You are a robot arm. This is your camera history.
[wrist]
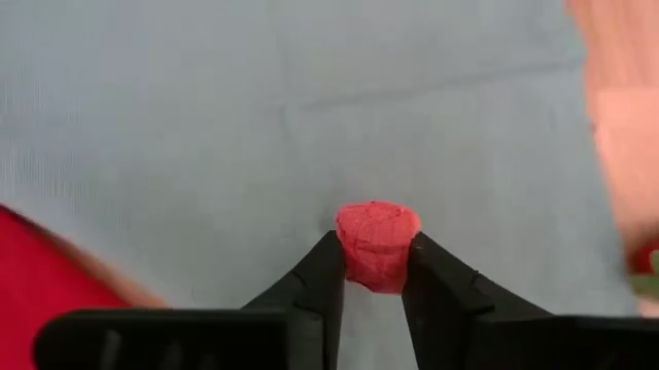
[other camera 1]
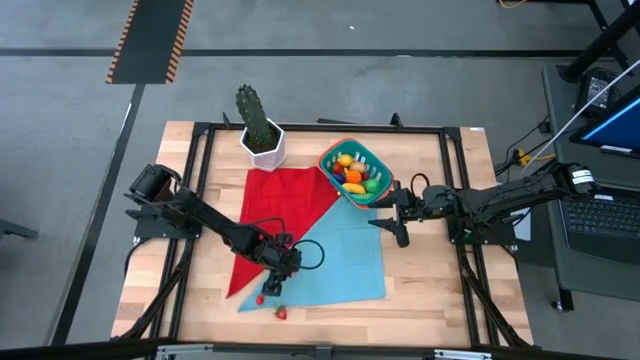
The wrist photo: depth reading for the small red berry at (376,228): 9.0 centimetres
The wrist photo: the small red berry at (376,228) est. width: 2.0 centimetres
